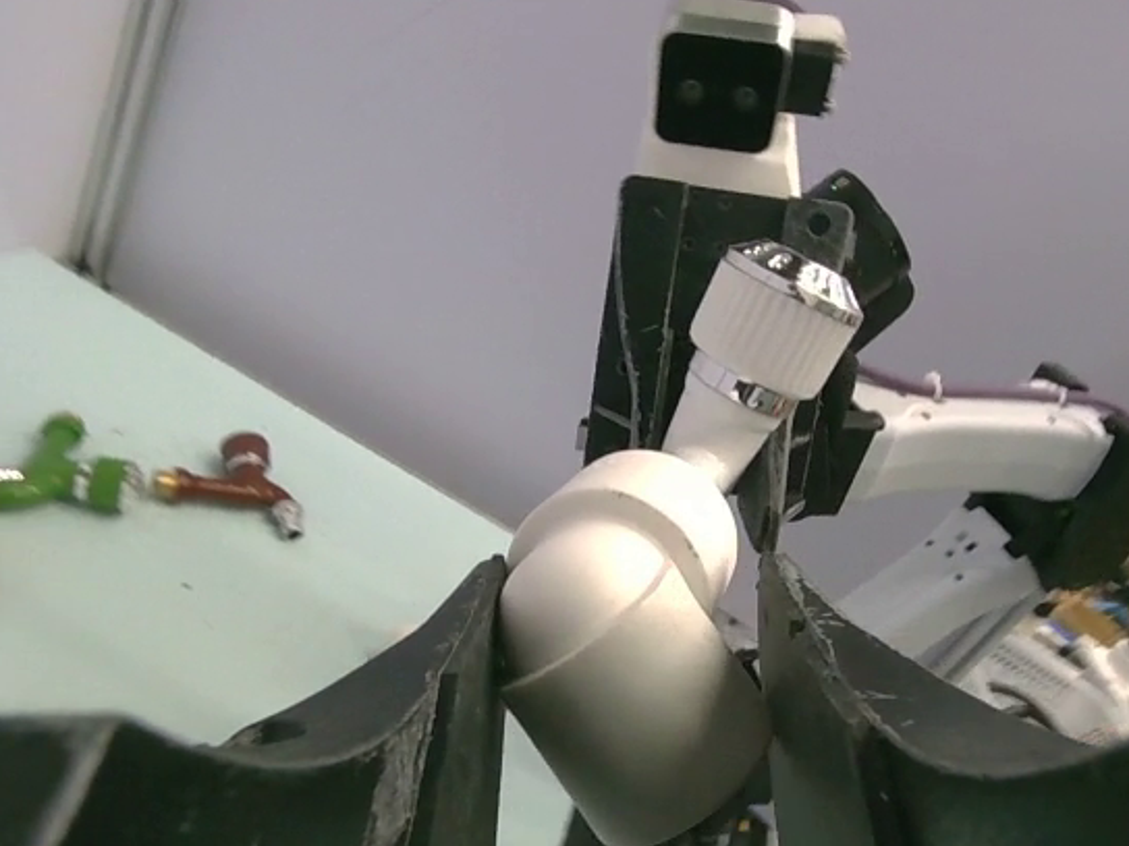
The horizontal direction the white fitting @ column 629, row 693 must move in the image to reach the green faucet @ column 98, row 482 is left.
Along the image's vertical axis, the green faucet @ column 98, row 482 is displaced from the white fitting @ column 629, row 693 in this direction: up.
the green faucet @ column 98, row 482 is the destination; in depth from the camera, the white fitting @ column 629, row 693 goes farther
